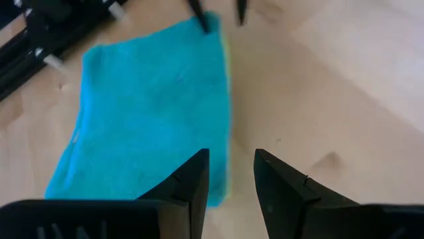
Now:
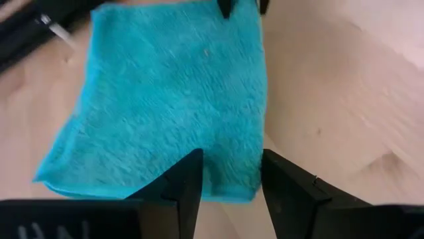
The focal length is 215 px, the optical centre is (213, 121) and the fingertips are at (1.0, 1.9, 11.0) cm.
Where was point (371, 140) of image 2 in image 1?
[318, 143]
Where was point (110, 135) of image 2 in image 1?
[106, 158]
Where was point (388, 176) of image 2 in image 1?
[330, 172]
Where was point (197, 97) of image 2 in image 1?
[178, 121]
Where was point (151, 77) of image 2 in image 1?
[137, 104]
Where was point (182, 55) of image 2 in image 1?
[161, 82]
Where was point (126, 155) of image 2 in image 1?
[120, 175]
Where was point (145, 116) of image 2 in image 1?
[134, 139]
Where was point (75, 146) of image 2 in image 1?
[76, 169]
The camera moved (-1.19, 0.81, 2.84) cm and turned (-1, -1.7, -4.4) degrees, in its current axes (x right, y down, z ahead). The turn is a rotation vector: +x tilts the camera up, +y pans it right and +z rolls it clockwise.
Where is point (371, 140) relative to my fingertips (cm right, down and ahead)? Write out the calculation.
Match in image 1: (318, 143)
Lens distortion: small
Corrected for the turn = (318, 143) rotated by (1, 1.7, 4.4) degrees = (324, 148)
Shift in x = 324 − 371 = -47 px
Pixels from centre = 324 − 213 = 111 px
Depth = (focal length × move right − pixels from centre × move ahead) ÷ shift = (215 × (-1.19) − 111 × 2.84) ÷ (-47) = (-255.85 − 315.24) ÷ (-47) = -571.09 ÷ (-47) = 12.2 cm
Right of the camera = (x − centre x) × depth ÷ focal length = (371 − 213) × 12.2 ÷ 215 = 9.0 cm
Down from the camera = (y − centre y) × depth ÷ focal length = (140 − 121) × 12.2 ÷ 215 = 1.1 cm
Offset = (right, down, depth) − fingertips = (9.0, 1.1, 12.2) − (1.0, 1.9, 11.0) = (8.0, -0.8, 1.2) cm
Between the fingers? no
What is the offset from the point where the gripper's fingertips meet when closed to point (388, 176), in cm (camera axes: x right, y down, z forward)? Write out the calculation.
Match in image 1: (330, 172)
Lens distortion: small
Corrected for the turn = (330, 172) rotated by (1, 1.7, 4.4) degrees = (334, 178)
Shift in x = 334 − 388 = -54 px
Pixels from centre = 334 − 213 = 121 px
Depth = (focal length × move right − pixels from centre × move ahead) ÷ shift = (215 × (-1.19) − 121 × 2.84) ÷ (-54) = (-255.85 − 343.64) ÷ (-54) = -599.49 ÷ (-54) = 11.1 cm
Right of the camera = (x − centre x) × depth ÷ focal length = (388 − 213) × 11.1 ÷ 215 = 9.0 cm
Down from the camera = (y − centre y) × depth ÷ focal length = (176 − 121) × 11.1 ÷ 215 = 2.8 cm
Offset = (right, down, depth) − fingertips = (9.0, 2.8, 11.1) − (1.0, 1.9, 11.0) = (8.0, 0.9, 0.1) cm
Between the fingers? no
